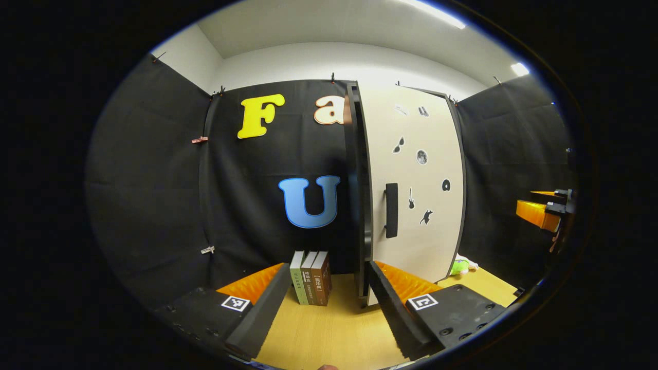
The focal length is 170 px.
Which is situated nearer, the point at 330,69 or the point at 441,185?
the point at 441,185

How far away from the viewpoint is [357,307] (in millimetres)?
526

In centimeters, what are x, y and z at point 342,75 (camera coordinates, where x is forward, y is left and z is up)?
(86.5, -9.7, 84.8)

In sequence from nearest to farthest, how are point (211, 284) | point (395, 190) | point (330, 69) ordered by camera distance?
point (395, 190), point (211, 284), point (330, 69)

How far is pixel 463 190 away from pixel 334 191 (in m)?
0.630

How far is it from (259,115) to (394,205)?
891mm

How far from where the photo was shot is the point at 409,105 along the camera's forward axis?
38.4 cm

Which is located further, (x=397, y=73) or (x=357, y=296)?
(x=397, y=73)

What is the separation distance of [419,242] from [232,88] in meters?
1.404

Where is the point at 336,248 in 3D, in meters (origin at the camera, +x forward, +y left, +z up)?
(0.896, -0.051, -0.409)

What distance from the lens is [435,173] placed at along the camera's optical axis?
399mm

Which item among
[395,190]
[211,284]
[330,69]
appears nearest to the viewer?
[395,190]

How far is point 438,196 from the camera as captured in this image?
403 mm

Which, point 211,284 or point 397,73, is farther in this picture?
point 397,73

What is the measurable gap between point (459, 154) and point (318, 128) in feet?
2.332

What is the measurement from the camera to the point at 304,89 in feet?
2.753

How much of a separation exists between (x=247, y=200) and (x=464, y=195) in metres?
0.997

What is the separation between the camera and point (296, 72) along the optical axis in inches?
33.16

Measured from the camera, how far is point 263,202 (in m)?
0.853

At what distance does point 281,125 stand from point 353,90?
533 mm

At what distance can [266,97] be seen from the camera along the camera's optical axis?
32.21 inches

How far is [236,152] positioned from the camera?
0.814 meters

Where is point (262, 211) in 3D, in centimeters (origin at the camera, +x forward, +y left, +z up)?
(85.0, 36.2, -15.6)
